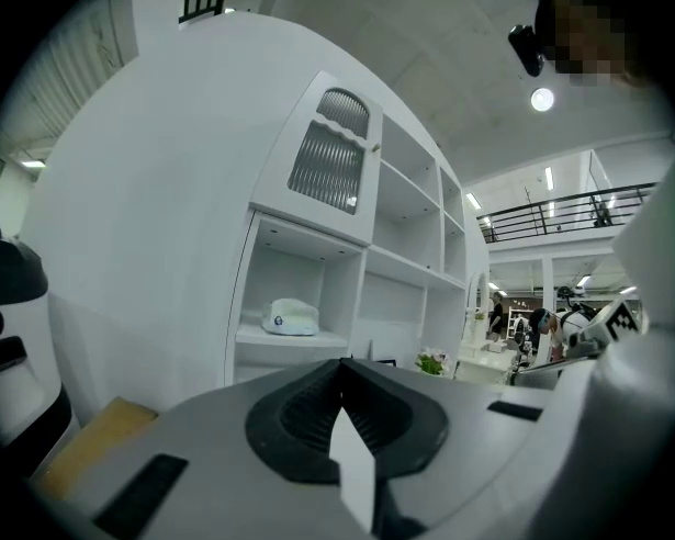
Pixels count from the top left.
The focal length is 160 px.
**Question:** How far is the surface at 258,296 from where the picture was taken?
**Answer:** The estimated depth of the surface at 258,296 from the camera is 19.8 inches.

**Question:** How far away from the viewer does the surface at 272,150 sit?
**Answer:** The surface at 272,150 appears at a camera distance of 12.1 inches.

**Question:** The surface at 221,181 nearer to the lens than the surface at 231,274? Answer yes or no.
**Answer:** No.

